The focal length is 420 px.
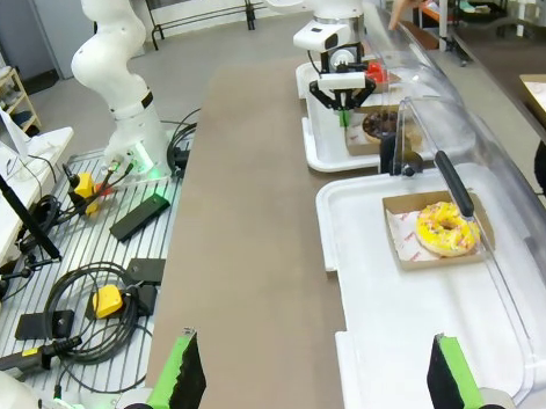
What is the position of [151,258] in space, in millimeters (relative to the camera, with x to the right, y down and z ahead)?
(-256, 112, 851)

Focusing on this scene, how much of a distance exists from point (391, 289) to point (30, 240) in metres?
0.89

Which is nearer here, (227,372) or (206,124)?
(227,372)

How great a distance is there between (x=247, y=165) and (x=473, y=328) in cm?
50.9

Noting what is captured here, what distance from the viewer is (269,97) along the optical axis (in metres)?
1.00

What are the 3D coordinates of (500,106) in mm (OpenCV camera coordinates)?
(1450, -652, 2381)

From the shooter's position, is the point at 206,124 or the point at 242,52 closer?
the point at 206,124

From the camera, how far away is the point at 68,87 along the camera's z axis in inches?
154.30

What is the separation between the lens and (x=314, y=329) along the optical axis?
20.53 inches

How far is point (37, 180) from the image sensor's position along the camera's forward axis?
1.07m

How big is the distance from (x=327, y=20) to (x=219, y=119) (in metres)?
0.39

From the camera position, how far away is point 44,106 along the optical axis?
3.70m

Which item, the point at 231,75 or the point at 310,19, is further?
the point at 310,19

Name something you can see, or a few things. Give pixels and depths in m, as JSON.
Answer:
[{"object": "yellow donut", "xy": [444, 228], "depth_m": 0.564}]

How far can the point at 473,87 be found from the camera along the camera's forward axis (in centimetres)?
260.1

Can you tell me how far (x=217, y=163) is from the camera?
0.83 metres

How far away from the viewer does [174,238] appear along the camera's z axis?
69.6 centimetres

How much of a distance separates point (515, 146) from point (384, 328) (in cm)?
203.6
